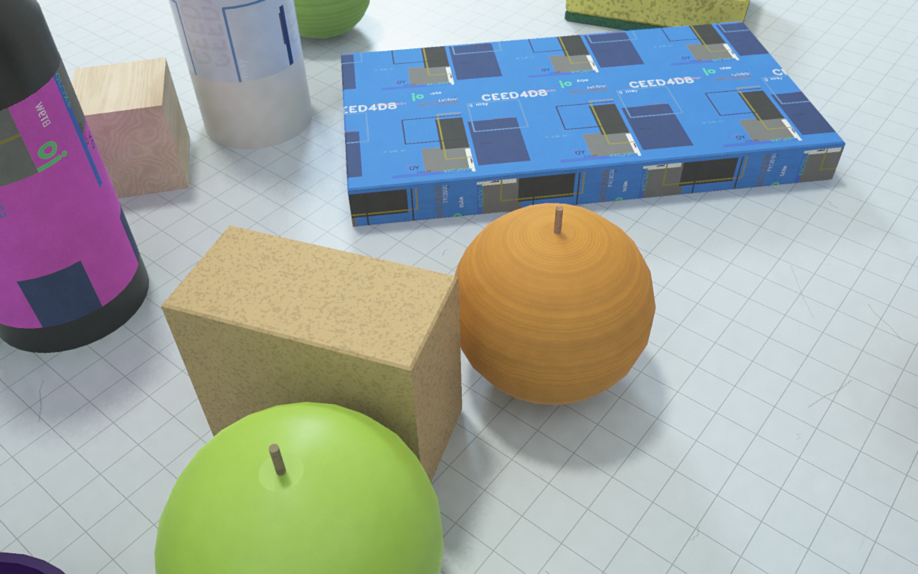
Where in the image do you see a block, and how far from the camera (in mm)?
(136,125), 372 mm

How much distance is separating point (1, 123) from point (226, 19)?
14.3 cm

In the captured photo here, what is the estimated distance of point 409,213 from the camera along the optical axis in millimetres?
375

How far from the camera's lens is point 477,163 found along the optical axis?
0.37 meters

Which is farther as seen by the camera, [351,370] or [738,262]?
[738,262]

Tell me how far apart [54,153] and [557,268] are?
0.587 ft

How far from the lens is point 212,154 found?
16.64 inches

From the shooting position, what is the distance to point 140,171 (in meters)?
0.39

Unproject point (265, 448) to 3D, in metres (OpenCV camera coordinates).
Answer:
(-0.050, 0.041, 0.204)

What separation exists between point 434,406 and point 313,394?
0.04m

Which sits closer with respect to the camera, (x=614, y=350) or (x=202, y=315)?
(x=202, y=315)

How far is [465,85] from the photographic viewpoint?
0.42 m

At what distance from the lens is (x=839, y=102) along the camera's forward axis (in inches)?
17.59

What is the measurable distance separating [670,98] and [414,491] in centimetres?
27.9

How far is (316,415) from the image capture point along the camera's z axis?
21.6 centimetres

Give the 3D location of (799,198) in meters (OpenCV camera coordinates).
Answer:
(0.165, -0.043, 0.386)

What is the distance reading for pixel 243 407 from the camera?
0.27 metres

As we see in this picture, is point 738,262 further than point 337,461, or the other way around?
point 738,262
